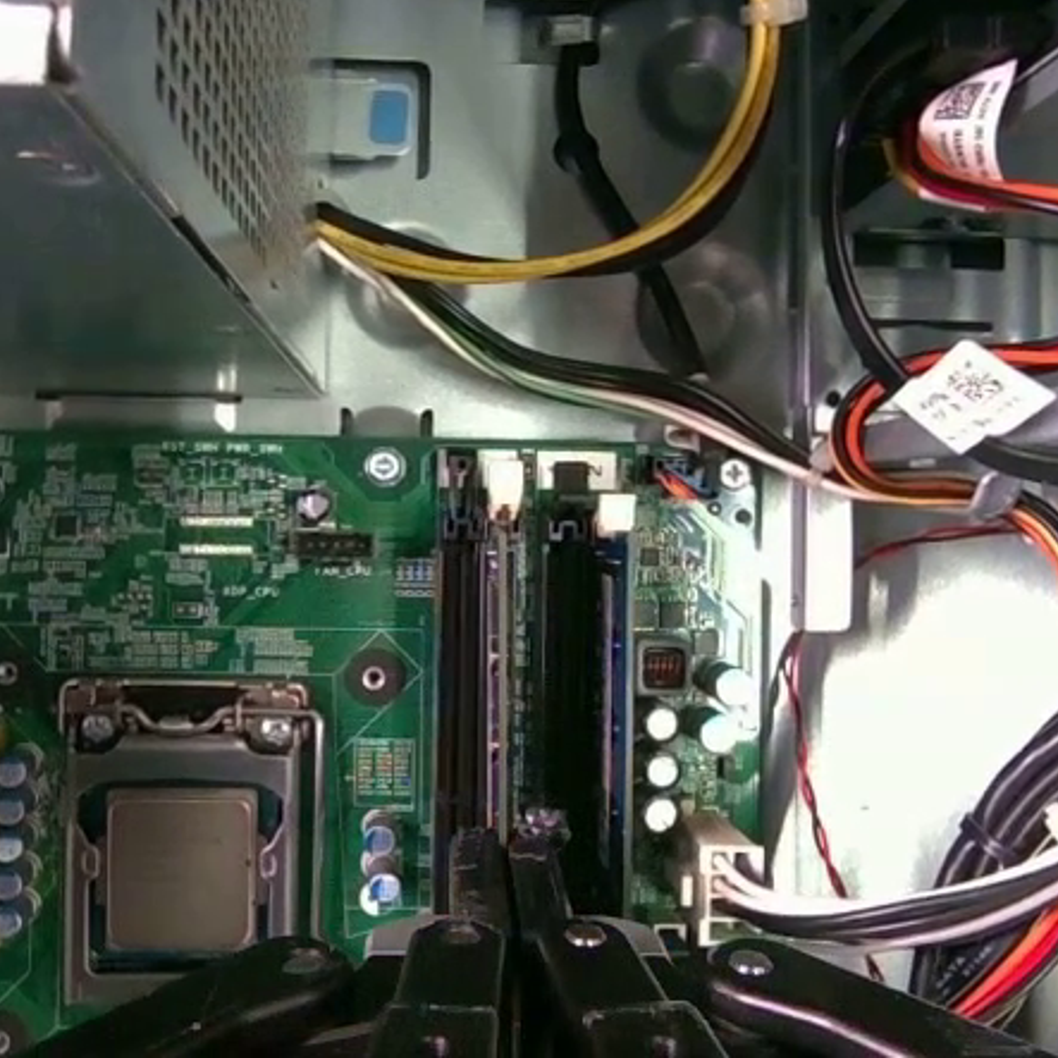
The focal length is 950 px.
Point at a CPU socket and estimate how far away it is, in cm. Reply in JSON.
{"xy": [192, 801], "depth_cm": 18.8}
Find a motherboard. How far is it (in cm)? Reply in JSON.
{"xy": [70, 717], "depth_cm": 19.1}
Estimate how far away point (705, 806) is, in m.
0.193
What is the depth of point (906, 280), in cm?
20.6
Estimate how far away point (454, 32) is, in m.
0.210
